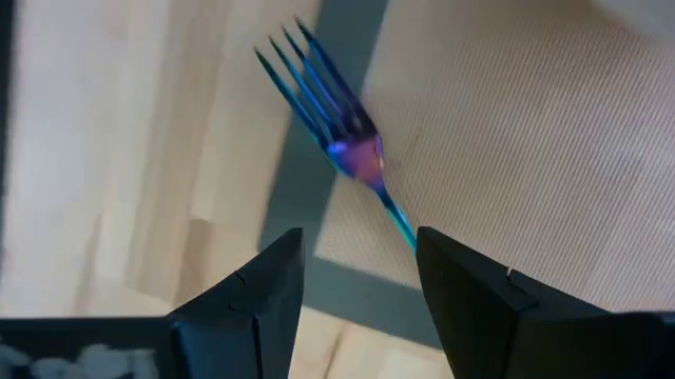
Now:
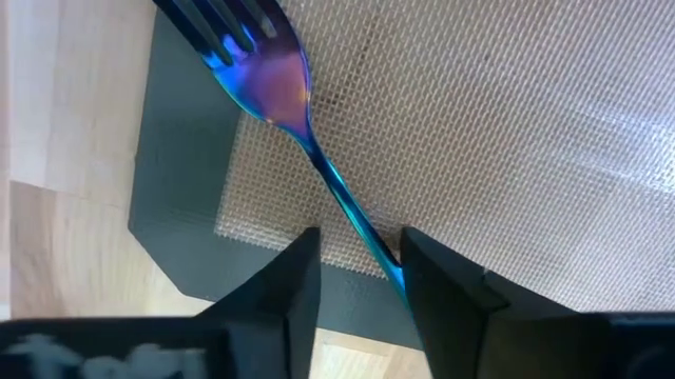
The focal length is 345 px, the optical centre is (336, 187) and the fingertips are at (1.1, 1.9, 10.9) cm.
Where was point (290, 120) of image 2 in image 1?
[370, 177]
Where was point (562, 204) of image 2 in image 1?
[569, 244]
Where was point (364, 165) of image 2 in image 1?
[419, 208]
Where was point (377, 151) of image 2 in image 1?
[428, 199]
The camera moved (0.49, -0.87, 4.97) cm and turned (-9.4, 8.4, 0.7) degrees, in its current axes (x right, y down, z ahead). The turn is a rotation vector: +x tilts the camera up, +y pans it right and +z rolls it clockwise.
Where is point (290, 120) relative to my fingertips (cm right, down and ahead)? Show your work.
In image 1: (370, 177)
Lens distortion: small
With the camera's turn undone = (370, 177) rotated by (9.4, -8.4, -0.7) degrees = (319, 119)
Disparity in x = 319 − 290 = 29 px
Pixels from centre = 319 − 336 = -17 px
Depth = (focal length × move right − pixels from centre × move ahead) / disparity = (345 × 0.49 − (-17) × 4.97) / 29 = (169.05 − (-84.49)) / 29 = 253.54 / 29 = 8.7 cm
Right of the camera = (x − centre x) × depth / focal length = (290 − 336) × 8.7 / 345 = -1.2 cm
Down from the camera = (y − centre y) × depth / focal length = (120 − 187) × 8.7 / 345 = -1.7 cm
From the fingertips = (right, down, depth) − fingertips = (-1.2, -1.7, 8.7) − (1.1, 1.9, 10.9) = (-2.3, -3.6, -2.2) cm
Is that point where the fingertips would close? no
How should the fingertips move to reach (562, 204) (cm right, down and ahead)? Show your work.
In image 1: (569, 244)
Lens distortion: small
With the camera's turn undone = (569, 244) rotated by (9.4, -8.4, -0.7) degrees = (500, 182)
Disparity in x = 500 − 562 = -62 px
Pixels from centre = 500 − 336 = 164 px
Depth = (focal length × move right − pixels from centre × move ahead) / disparity = (345 × 0.49 − 164 × 4.97) / (-62) = (169.05 − 815.08) / (-62) = -646.03 / (-62) = 10.4 cm
Right of the camera = (x − centre x) × depth / focal length = (562 − 336) × 10.4 / 345 = 6.8 cm
Down from the camera = (y − centre y) × depth / focal length = (204 − 187) × 10.4 / 345 = 0.5 cm
From the fingertips = (right, down, depth) − fingertips = (6.8, 0.5, 10.4) − (1.1, 1.9, 10.9) = (5.7, -1.4, -0.5) cm
Is that point where the fingertips would close? no
